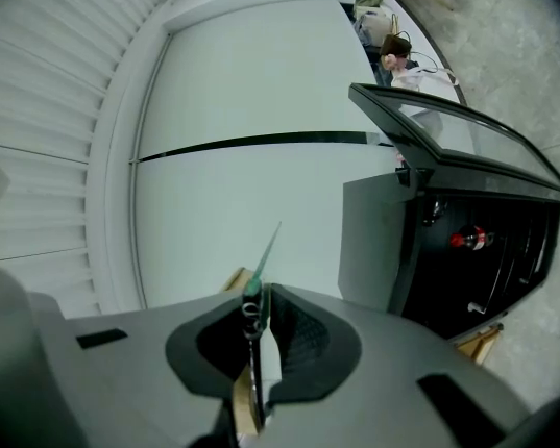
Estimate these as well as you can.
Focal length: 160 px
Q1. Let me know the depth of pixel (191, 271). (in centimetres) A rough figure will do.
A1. 103cm

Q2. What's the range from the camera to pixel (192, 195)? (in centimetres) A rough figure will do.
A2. 98cm

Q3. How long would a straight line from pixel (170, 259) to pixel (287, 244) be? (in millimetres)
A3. 898mm

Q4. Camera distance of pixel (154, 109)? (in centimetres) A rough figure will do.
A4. 96cm

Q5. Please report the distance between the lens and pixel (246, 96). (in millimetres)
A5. 862mm

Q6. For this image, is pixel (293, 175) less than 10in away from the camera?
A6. No

